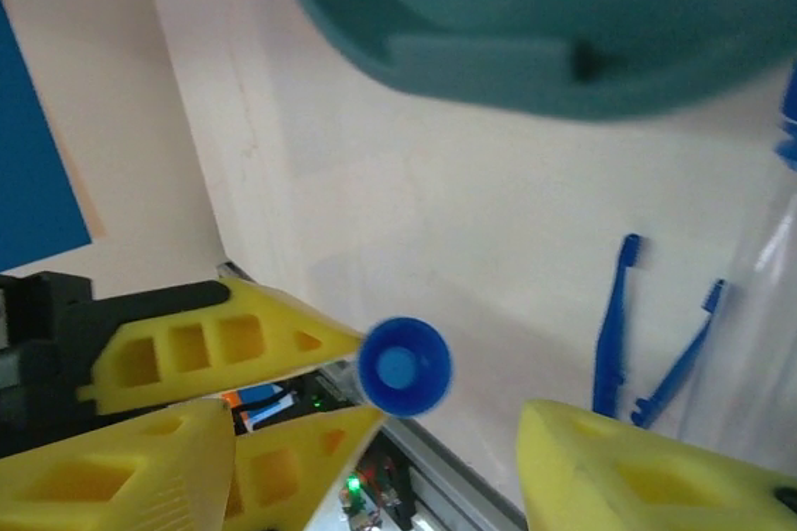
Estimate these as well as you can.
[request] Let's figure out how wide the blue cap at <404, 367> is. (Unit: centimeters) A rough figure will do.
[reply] 2 cm.
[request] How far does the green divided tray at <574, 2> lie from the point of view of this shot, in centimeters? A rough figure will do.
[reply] 15 cm.
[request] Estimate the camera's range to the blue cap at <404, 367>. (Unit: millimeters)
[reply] 103 mm.
